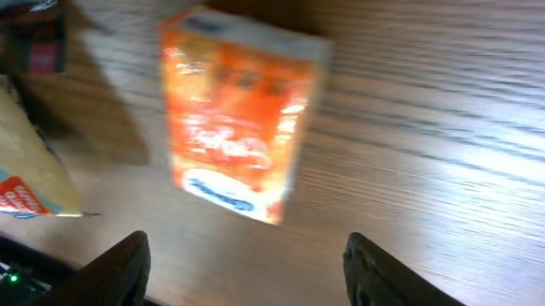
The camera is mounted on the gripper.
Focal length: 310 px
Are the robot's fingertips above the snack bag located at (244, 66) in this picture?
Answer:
No.
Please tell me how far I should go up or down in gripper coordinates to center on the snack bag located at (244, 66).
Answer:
Go 54 mm up.
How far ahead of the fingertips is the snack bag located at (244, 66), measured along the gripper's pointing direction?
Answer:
I'd say 11 mm.
